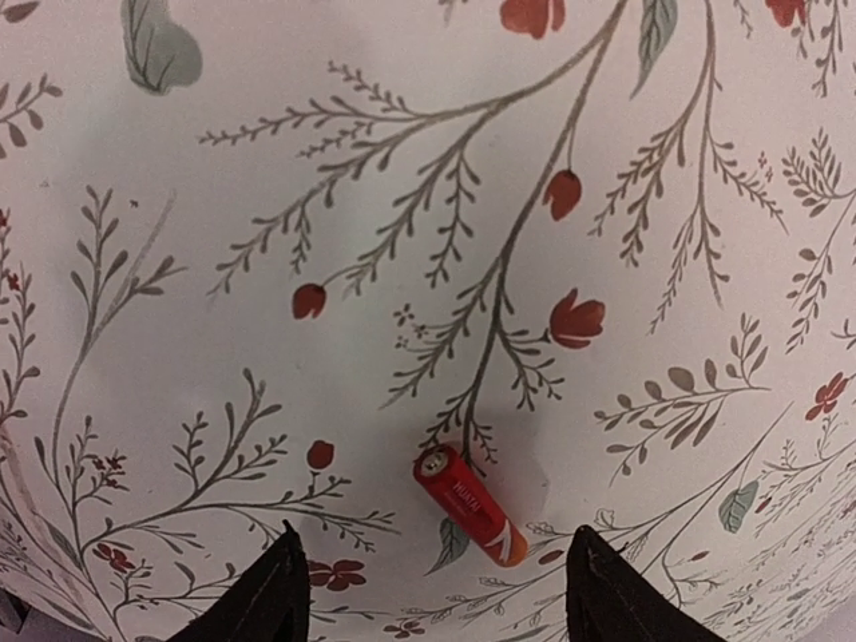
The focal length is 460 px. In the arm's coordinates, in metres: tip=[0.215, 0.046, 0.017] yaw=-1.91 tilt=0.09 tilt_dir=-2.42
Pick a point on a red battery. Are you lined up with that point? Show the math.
Red battery: pixel (470, 506)
Where the gripper would land: (431, 509)
Error right in the image ≈ 0.007 m
Error up in the image ≈ 0.012 m
Image right, in the arm's axes = (cos(yaw), sin(yaw)) = (cos(-1.91), sin(-1.91)) = (-0.333, -0.943)
Image up, in the arm's axes = (-sin(yaw), cos(yaw)) = (0.943, -0.333)
Move = error right × image right + error up × image up = 0.007 × (-0.333, -0.943) + 0.012 × (0.943, -0.333) = (0.009, -0.011) m
Goal = tip + move = (0.215, 0.046) + (0.009, -0.011) = (0.224, 0.035) m
Distance to move = √(0.009² + (-0.011)²) = 0.014 m
Lined up (within 0.02 m)? 0.014 < 0.02, so yes
